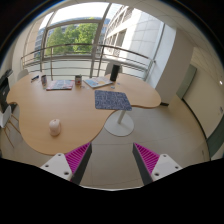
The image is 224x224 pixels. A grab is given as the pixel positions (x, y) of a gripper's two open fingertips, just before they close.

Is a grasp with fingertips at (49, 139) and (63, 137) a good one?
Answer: No

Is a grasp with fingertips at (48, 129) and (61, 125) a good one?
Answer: Yes

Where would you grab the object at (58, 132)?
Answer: [[48, 128], [61, 126]]

